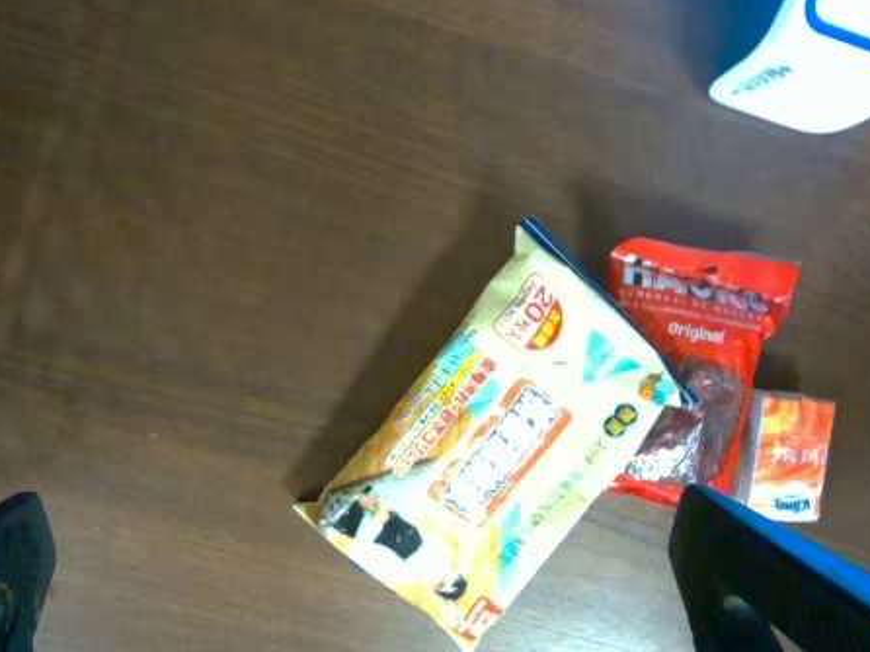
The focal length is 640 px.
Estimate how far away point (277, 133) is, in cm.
36.9
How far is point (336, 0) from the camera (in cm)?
37.0
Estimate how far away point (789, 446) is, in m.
0.359
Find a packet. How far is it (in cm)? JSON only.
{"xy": [449, 508], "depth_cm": 34.6}
